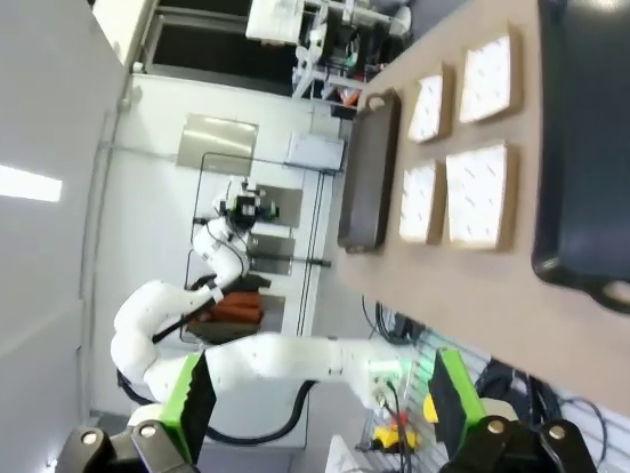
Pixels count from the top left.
In this picture, how far from the camera is the black tray located at <608, 133>? Measure in m.

0.3

Camera distance of the spot at pixel <392, 406>? Measure in m.

0.9

Find the distance between the spot at pixel <333, 87> and the camera. Measure in m.

3.6

Is the gap between the camera and the spot at pixel <130, 272> smaller than 8 meters? (yes/no)

Yes

How far do you reckon the black tray located at <608, 133> is from the spot at pixel <325, 123>? Measure in m.

4.3

The spot at pixel <119, 403> and the spot at pixel <96, 85>: which of them is farther from the lens?

spot at pixel <119, 403>

How far apart, point to point, are the spot at pixel <146, 266> and the spot at pixel <119, 403>? Measure in m.

1.5

Determine the distance from the spot at pixel <130, 272> to the spot at pixel <333, 87>. Measure in m.

2.7

